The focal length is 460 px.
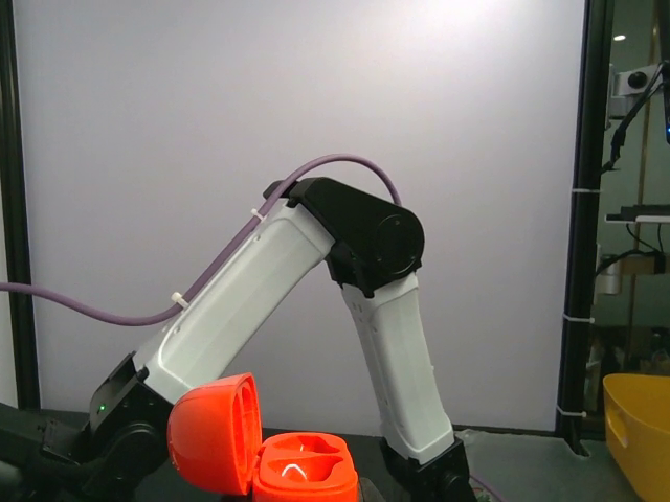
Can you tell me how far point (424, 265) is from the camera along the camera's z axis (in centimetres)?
79.9

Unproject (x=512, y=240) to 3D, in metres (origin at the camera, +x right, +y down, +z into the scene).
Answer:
(0.295, -0.018, 0.782)

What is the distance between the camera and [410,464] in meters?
0.46

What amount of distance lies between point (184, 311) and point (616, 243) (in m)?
0.68

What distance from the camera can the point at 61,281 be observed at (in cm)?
86.7

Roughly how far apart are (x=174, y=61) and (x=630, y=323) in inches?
119.95

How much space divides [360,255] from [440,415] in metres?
0.20

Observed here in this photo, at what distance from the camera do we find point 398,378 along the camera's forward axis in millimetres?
431

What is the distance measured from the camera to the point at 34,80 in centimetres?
81.9

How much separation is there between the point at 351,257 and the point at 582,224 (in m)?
0.51

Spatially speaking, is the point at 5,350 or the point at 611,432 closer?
the point at 611,432

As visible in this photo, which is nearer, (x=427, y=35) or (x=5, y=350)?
(x=427, y=35)

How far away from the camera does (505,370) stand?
2.658 ft

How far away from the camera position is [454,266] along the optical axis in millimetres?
797

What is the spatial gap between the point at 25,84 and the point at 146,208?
332 millimetres

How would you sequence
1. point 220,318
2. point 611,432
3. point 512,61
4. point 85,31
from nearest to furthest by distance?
1. point 220,318
2. point 611,432
3. point 512,61
4. point 85,31

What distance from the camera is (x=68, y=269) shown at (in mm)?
862

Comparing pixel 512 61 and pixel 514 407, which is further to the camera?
pixel 514 407

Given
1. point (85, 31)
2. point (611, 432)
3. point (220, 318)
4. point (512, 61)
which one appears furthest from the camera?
point (85, 31)

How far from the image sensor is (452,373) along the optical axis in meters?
0.82

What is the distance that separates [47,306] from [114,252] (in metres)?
0.19

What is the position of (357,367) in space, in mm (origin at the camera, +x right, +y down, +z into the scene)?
(40, 212, 832)

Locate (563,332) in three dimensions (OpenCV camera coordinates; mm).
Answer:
(383, 137, 787)
